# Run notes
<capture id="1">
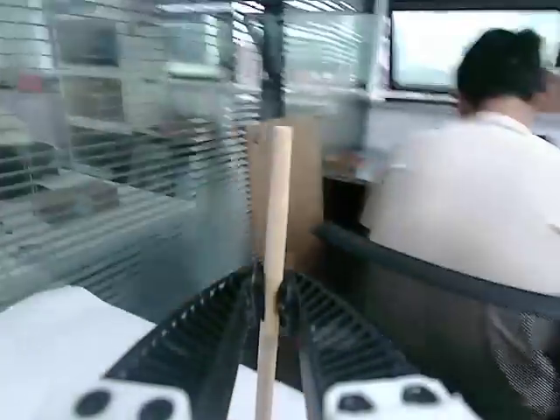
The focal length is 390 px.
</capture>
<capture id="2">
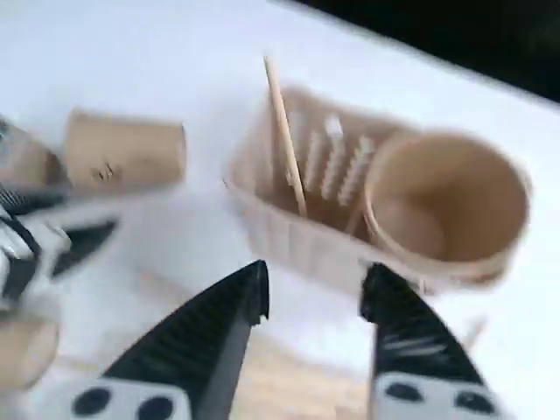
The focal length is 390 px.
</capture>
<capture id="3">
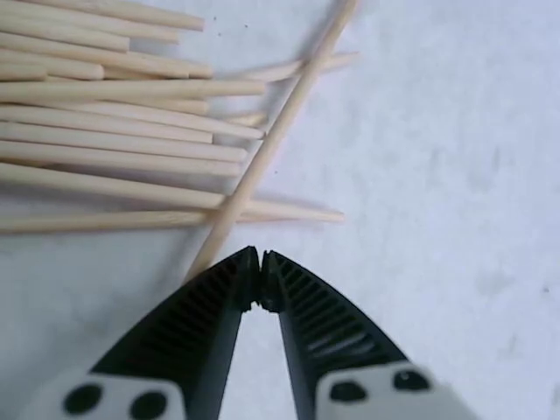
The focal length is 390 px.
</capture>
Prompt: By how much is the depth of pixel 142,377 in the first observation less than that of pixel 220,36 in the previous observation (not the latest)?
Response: 356mm

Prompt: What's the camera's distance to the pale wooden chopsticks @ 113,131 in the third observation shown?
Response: about 133mm

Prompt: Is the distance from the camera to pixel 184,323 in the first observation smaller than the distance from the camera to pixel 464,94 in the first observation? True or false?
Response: true

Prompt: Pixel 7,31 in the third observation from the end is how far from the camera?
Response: about 702mm

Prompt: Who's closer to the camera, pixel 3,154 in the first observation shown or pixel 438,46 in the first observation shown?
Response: pixel 3,154 in the first observation shown

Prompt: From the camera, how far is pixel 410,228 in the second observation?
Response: about 351mm

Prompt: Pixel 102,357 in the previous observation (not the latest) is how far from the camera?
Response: about 320mm

